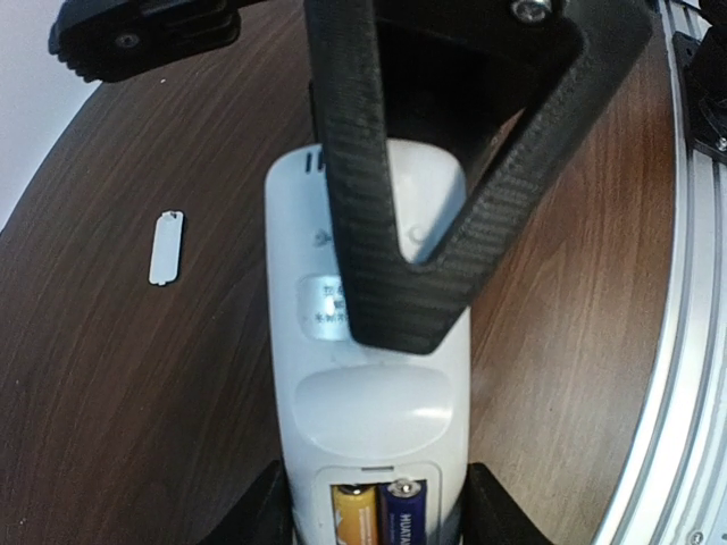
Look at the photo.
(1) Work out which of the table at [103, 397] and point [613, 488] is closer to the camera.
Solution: Point [613, 488] is nearer.
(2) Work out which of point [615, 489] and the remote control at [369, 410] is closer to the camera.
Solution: The remote control at [369, 410] is nearer.
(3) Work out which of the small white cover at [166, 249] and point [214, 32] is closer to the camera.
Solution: Point [214, 32] is nearer.
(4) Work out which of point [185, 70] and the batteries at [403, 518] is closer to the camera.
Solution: The batteries at [403, 518] is nearer.
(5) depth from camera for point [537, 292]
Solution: That's 8.8 inches.
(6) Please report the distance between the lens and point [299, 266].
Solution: It's about 2.8 inches away.
